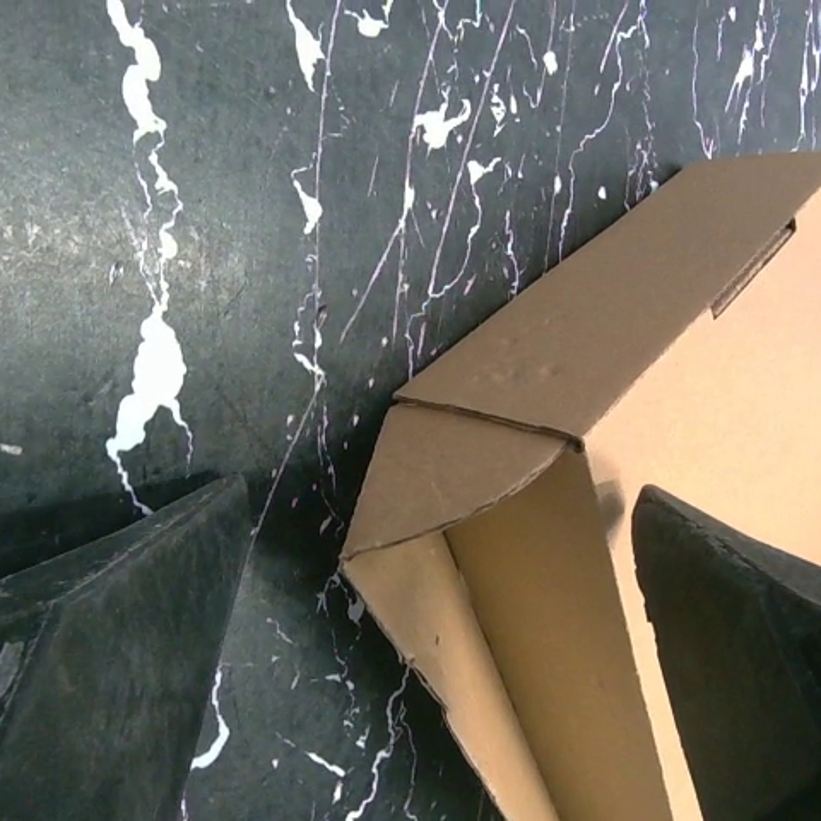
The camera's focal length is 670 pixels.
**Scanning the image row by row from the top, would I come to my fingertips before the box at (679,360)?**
No.

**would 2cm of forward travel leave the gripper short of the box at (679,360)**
yes

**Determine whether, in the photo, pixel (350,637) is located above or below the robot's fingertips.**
Pixel (350,637) appears below the robot's fingertips in the photo.

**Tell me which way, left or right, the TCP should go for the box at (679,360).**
Hmm, right.

